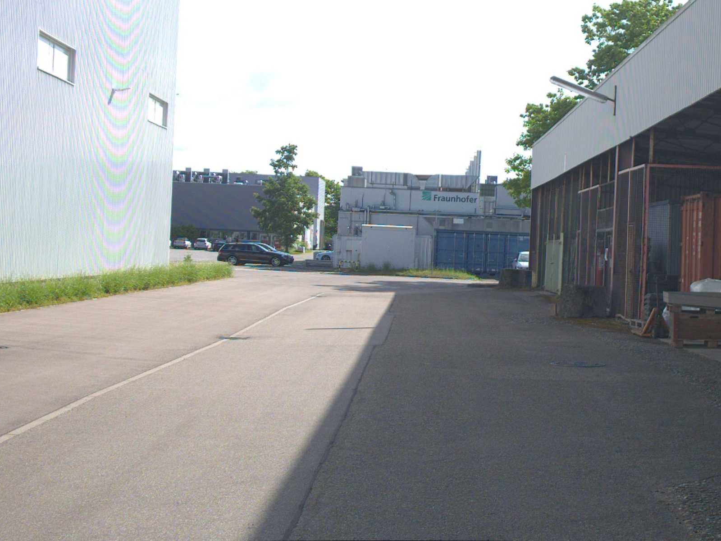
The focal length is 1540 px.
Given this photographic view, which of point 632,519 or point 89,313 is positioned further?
point 89,313

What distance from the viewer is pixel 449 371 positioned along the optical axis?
18.7m

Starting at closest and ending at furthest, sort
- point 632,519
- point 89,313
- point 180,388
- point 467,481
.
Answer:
point 632,519 → point 467,481 → point 180,388 → point 89,313

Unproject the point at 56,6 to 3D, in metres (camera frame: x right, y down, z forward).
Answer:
(-7.85, -6.77, 39.90)

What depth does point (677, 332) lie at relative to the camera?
87.8 feet

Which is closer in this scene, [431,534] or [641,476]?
[431,534]

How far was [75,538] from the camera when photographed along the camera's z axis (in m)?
8.15

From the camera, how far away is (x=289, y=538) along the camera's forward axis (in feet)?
26.5

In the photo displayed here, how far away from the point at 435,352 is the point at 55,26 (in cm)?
2134

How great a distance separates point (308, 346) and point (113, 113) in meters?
25.6

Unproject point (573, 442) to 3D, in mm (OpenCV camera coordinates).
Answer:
(1689, 1359, 12243)

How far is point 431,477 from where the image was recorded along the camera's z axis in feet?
33.9

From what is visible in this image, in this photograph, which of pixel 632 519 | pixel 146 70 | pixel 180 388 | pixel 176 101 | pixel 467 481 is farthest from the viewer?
pixel 176 101

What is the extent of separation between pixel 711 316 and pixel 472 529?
1641cm

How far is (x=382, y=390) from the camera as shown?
16.4m

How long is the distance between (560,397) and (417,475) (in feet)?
18.9

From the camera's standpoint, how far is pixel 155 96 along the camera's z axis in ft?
178

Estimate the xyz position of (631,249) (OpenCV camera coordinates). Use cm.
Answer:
(601, -47, 3420)

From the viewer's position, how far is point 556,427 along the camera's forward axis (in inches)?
518

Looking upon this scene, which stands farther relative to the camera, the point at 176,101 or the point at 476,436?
the point at 176,101

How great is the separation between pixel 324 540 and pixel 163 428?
5.10 meters

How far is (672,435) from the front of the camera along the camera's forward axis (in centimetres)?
1279

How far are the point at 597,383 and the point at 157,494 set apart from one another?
8.96m
